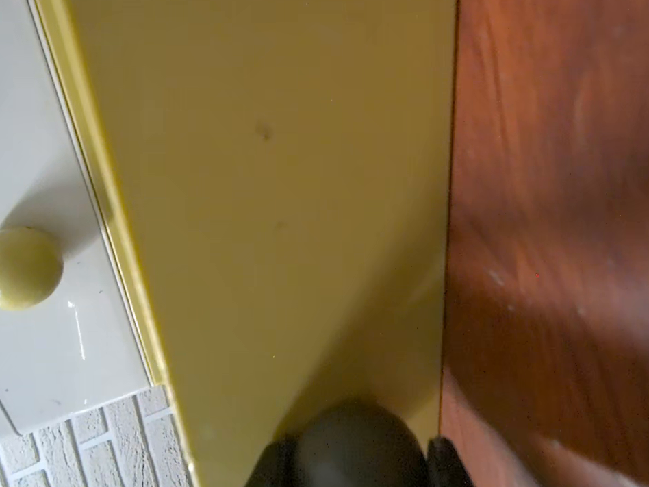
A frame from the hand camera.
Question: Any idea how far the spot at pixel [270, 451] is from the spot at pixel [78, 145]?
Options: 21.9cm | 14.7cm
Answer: 14.7cm

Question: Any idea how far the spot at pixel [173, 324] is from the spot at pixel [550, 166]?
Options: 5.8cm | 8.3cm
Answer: 5.8cm

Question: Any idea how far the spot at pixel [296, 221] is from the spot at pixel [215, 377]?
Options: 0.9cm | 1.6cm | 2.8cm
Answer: 2.8cm

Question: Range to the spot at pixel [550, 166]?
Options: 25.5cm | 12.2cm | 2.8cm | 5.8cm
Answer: 5.8cm

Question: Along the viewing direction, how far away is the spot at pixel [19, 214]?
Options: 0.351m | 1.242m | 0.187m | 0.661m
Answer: 0.187m

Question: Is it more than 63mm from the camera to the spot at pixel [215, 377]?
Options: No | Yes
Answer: Yes

